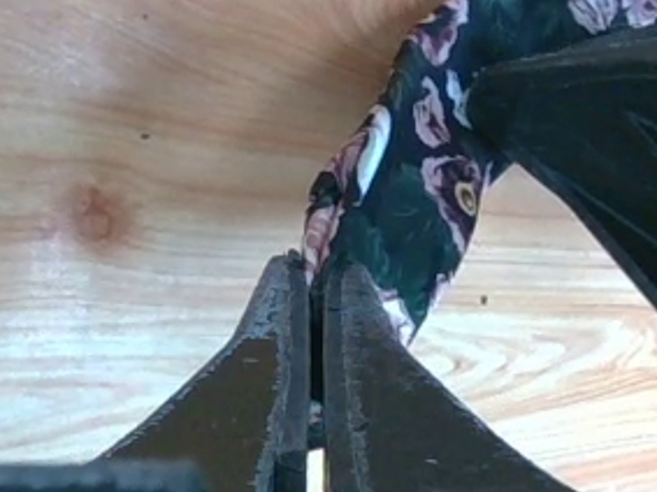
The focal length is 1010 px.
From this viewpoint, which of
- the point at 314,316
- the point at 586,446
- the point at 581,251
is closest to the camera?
the point at 314,316

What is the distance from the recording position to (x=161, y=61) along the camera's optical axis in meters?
0.180

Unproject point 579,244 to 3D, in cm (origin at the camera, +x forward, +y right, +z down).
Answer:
(25.4, 6.3, -0.1)

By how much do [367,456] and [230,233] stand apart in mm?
121

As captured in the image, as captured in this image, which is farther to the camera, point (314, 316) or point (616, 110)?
point (616, 110)

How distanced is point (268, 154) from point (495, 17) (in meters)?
0.055

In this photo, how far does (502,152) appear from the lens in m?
0.197

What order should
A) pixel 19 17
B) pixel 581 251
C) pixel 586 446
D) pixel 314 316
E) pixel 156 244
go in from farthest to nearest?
1. pixel 586 446
2. pixel 581 251
3. pixel 156 244
4. pixel 19 17
5. pixel 314 316

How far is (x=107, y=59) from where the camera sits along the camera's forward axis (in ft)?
0.571

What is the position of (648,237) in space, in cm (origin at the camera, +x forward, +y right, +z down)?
(18.1, 5.8, -0.2)

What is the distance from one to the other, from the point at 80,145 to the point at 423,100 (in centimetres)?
6.3

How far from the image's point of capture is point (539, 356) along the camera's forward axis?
25.7 centimetres

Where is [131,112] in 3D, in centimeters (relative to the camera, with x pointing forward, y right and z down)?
(17.9, -3.6, -2.4)

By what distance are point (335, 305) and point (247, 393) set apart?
0.030 metres

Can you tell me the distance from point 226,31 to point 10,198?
4.9 centimetres

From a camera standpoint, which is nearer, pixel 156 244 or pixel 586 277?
pixel 156 244

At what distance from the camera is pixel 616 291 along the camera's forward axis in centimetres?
26.6

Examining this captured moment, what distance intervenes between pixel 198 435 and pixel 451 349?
0.159 meters

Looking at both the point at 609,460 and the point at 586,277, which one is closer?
the point at 586,277

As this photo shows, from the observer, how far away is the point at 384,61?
206mm

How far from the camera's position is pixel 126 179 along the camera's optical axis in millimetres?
183

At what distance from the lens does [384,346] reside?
0.354 ft

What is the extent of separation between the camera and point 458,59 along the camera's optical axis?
0.641ft
